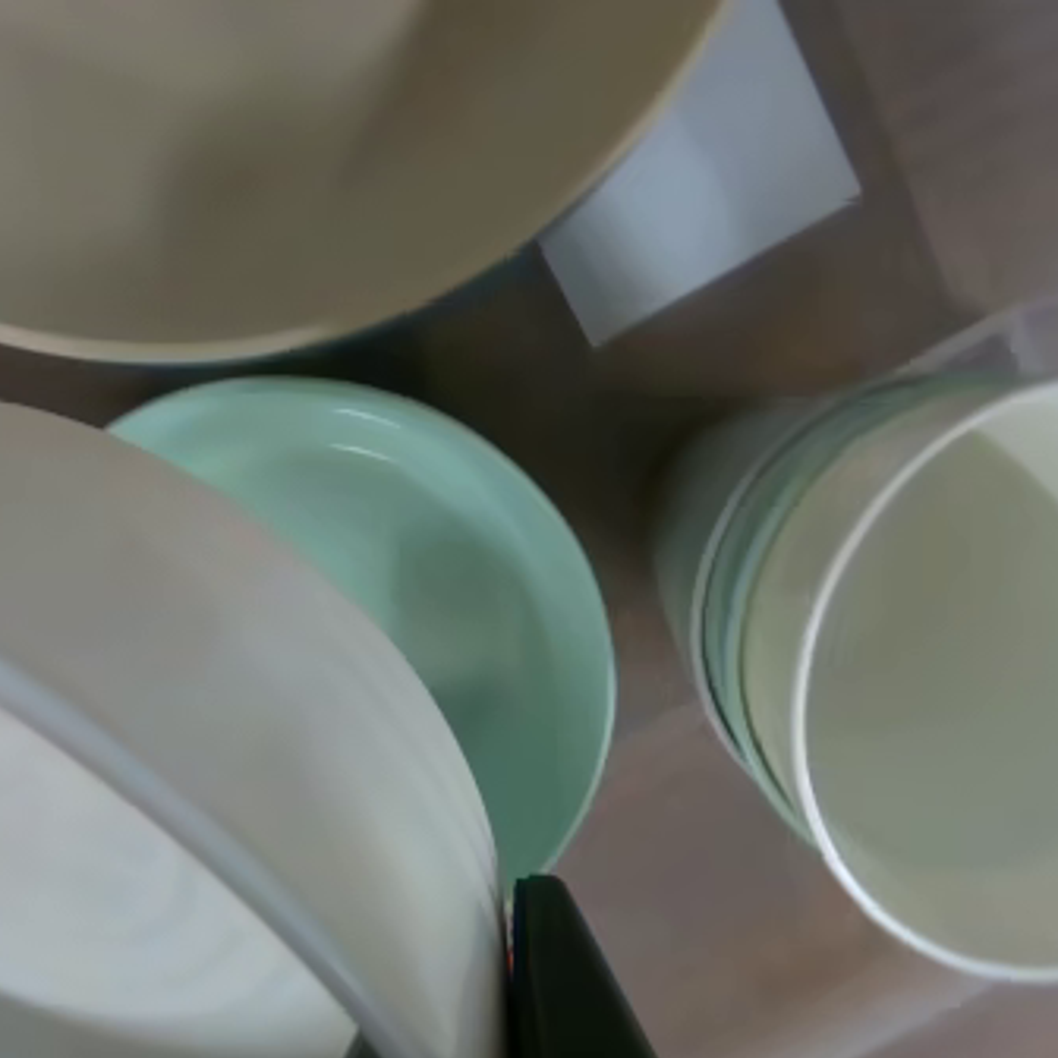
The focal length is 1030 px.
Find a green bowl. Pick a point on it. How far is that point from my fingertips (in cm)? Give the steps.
Where the fingertips would meet: pixel (500, 931), depth ≈ 9.5 cm
Green bowl: pixel (398, 502), depth ≈ 21.8 cm
Ahead = object depth − fingertip depth = 21.8 − 9.5 = 12.3 cm
Right of the fingertips ≈ -2.3 cm
Down from the fingertips ≈ -4.8 cm
Straight-line distance = √(ahead² + right² + down²) = √(12.3² + (-2.3)² + (-4.8)²) = 13.4 cm
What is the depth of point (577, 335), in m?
0.239
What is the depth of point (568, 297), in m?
0.235
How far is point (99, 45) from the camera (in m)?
0.195
